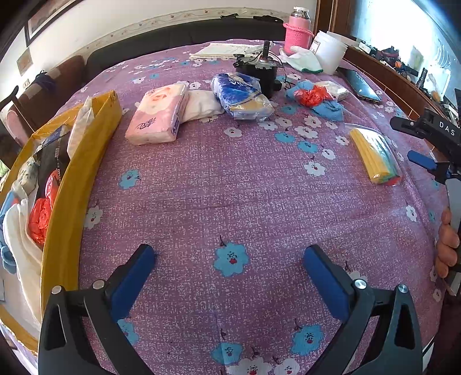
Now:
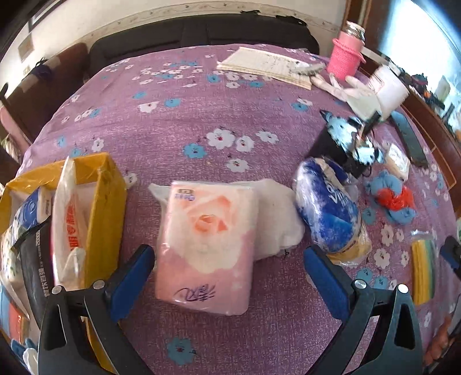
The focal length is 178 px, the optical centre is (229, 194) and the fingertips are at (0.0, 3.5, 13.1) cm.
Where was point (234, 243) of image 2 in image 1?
[168, 100]
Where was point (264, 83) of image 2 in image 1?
[221, 61]
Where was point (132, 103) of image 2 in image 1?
[129, 81]
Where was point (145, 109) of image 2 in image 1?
[137, 81]
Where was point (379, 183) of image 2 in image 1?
[294, 89]
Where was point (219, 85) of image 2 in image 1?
[187, 66]
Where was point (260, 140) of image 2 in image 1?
[204, 82]
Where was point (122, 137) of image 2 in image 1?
[122, 95]
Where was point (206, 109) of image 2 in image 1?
[175, 75]
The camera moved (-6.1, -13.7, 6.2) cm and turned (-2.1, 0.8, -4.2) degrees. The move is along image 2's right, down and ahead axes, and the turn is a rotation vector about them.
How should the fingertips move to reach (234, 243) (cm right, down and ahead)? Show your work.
In image 1: (168, 100)
Lens distortion: too large to triangulate
Depth ≈ 9.4 cm
Right of the camera = (x − centre x) × depth ÷ focal length = (234 − 229) × 9.4 ÷ 178 = 0.3 cm
Down from the camera = (y − centre y) × depth ÷ focal length = (243 − 194) × 9.4 ÷ 178 = 2.6 cm
Offset = (right, down, depth) − fingertips = (0.3, 2.6, 9.4) − (0.0, 3.5, 13.1) = (0.3, -0.9, -3.7) cm
Would the fingertips close on that exact spot? maybe
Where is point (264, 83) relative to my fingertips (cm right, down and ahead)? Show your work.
In image 1: (221, 61)
Lens distortion: too large to triangulate
Depth ≈ 25.9 cm
Right of the camera ≈ 5.9 cm
Down from the camera ≈ -19.0 cm
Offset = (right, down, depth) − fingertips = (5.9, -19.0, 25.9) − (0.0, 3.5, 13.1) = (5.9, -22.5, 12.8) cm
Would the fingertips close on that exact spot? no
